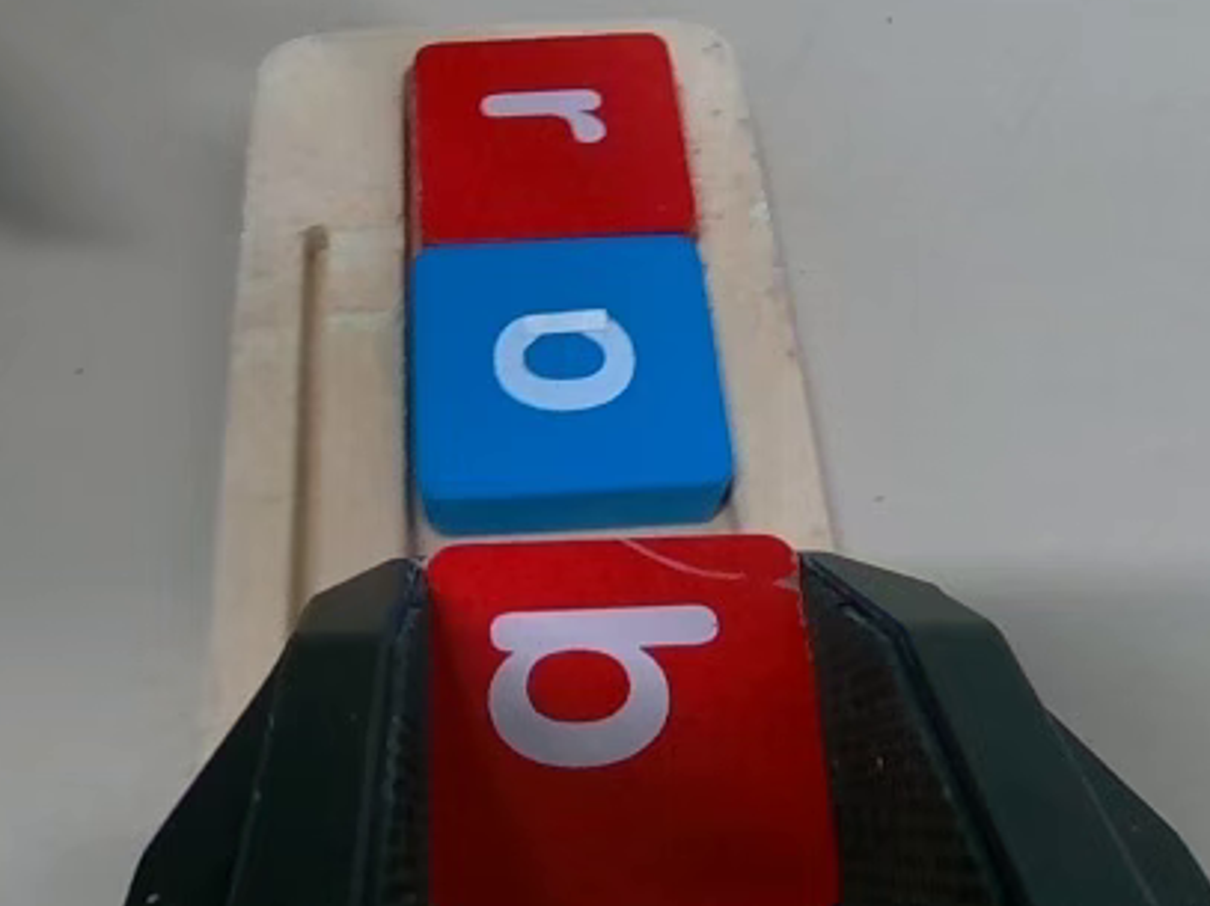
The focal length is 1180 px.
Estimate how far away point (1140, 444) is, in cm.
12.6
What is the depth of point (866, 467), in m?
0.125
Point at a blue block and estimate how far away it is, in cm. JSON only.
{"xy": [566, 384], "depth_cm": 11.7}
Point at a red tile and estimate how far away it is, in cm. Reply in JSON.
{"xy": [634, 788], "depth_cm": 8.9}
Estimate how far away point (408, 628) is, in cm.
8.6
